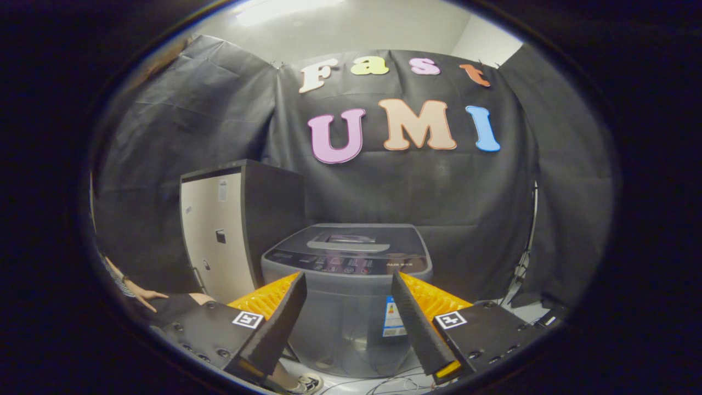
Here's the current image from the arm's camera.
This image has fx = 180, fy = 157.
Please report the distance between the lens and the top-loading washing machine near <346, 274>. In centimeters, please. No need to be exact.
28 centimeters
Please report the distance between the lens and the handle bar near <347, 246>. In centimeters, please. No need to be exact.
41 centimeters
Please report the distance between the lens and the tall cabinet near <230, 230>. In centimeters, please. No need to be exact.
34 centimeters
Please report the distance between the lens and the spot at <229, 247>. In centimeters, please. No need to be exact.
35 centimeters
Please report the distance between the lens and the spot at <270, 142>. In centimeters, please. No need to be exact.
80 centimeters
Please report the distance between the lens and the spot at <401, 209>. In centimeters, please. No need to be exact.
72 centimeters
